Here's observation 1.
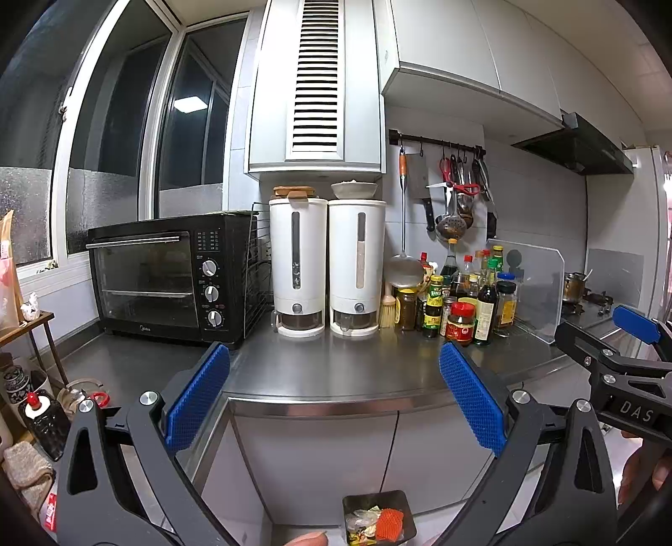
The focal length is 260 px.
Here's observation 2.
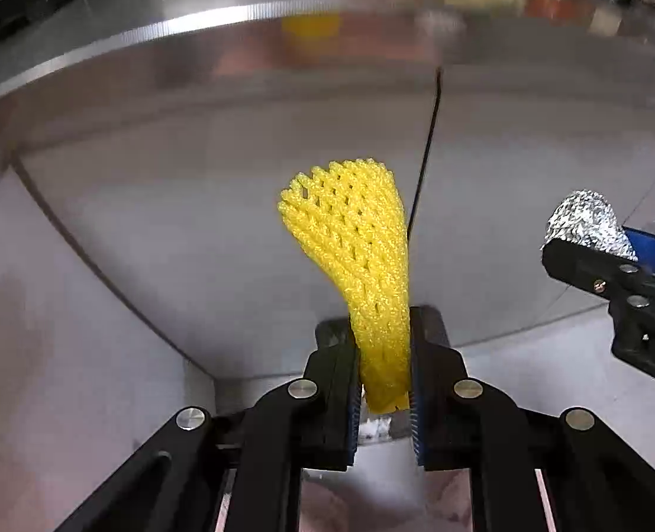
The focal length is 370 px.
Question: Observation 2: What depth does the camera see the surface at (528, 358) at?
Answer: Looks like 0.811 m.

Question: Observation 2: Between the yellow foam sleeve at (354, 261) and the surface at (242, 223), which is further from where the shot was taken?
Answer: The more distant is the surface at (242, 223).

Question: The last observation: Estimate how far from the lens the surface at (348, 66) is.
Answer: It's 0.187 m away.

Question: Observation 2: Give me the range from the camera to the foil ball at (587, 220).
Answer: Its depth is about 0.131 m.

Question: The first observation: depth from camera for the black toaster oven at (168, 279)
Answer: 0.585 m, roughly.

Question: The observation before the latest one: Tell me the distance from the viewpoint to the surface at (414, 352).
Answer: It's about 0.642 m away.

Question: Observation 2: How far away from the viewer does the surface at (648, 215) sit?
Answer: That's 0.413 m.

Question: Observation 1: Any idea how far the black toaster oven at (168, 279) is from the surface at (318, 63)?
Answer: It comes to 0.828 m.

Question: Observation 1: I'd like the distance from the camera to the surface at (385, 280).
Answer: I'd say 0.787 m.

